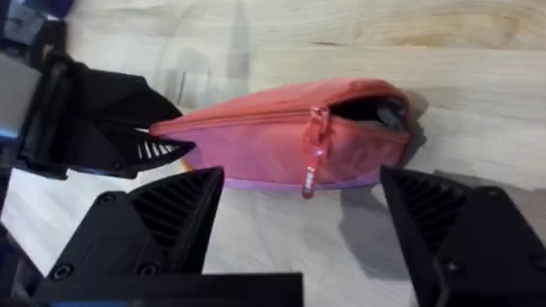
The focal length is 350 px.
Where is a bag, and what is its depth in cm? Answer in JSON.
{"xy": [311, 133], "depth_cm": 21.7}
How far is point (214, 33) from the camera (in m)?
0.43
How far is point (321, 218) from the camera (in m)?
0.31
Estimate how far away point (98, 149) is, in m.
0.30
